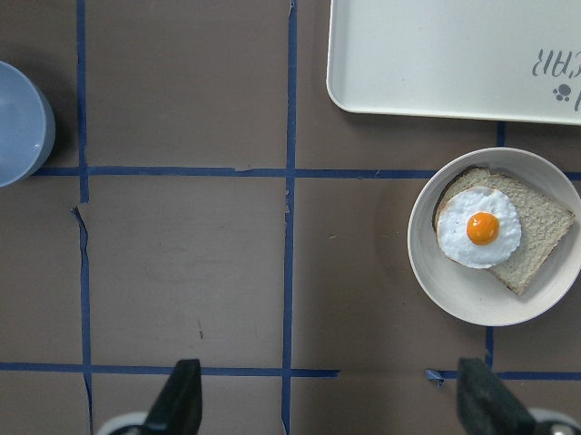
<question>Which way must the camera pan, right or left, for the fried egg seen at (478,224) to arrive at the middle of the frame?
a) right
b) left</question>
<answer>a</answer>
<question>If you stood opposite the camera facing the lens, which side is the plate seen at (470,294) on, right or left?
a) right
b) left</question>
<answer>b</answer>
